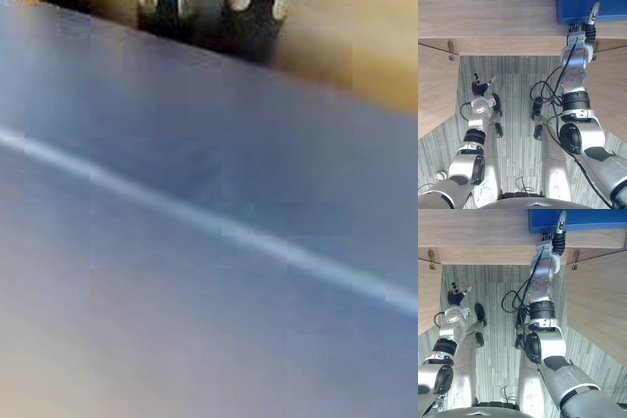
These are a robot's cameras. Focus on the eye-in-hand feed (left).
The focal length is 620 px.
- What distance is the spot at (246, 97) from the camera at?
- 12.7cm.
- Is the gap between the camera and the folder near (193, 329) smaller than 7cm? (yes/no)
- No.
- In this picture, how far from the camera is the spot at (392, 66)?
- 13.8cm.
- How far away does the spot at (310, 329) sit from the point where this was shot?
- 11.6cm.
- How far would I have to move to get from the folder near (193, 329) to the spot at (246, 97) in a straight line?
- 4.8cm.
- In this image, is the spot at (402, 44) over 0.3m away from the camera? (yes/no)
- No.
